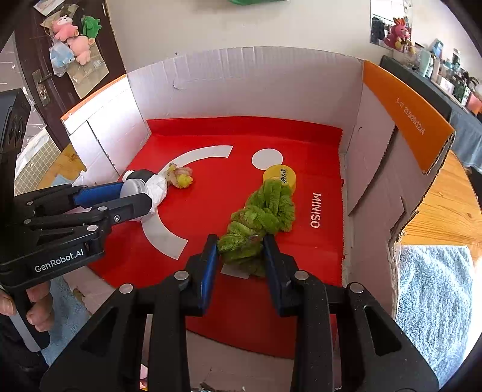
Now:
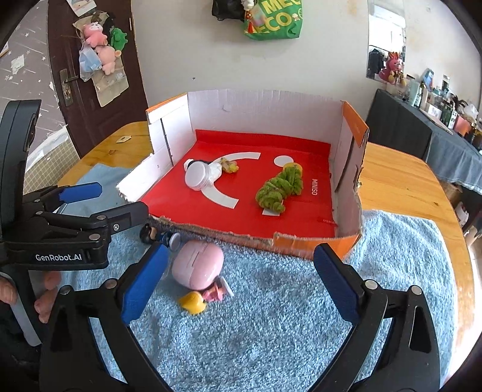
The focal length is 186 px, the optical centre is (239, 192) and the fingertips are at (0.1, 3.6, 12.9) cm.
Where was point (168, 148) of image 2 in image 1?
[107, 156]
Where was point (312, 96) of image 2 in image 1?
[311, 52]
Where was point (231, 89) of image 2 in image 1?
[184, 55]
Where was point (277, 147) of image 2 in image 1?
[259, 134]
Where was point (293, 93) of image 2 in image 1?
[278, 49]
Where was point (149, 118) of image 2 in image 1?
[68, 125]
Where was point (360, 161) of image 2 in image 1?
[417, 200]
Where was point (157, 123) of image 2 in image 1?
[83, 127]
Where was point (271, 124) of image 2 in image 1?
[249, 100]
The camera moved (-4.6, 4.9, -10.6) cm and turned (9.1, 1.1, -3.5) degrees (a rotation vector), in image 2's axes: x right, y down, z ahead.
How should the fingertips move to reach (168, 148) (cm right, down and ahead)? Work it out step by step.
Match in image 1: (107, 156)
Lens distortion: too large to triangulate
Depth: about 29.8 cm
Right of the camera: about -12.2 cm
Down from the camera: about -7.5 cm
Offset = (right, down, depth) - fingertips = (-12.2, -7.5, 29.8) - (0.1, 3.6, 12.9) = (-12.3, -11.1, 16.9) cm
Between the fingers? no
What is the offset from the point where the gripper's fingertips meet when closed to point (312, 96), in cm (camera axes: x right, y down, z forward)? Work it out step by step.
Match in image 1: (311, 52)
Lens distortion: too large to triangulate
Depth: about 24.8 cm
Right of the camera: about 11.5 cm
Down from the camera: about -14.9 cm
Offset = (right, down, depth) - fingertips = (11.5, -14.9, 24.8) - (0.1, 3.6, 12.9) = (11.4, -18.5, 11.9) cm
Between the fingers? no
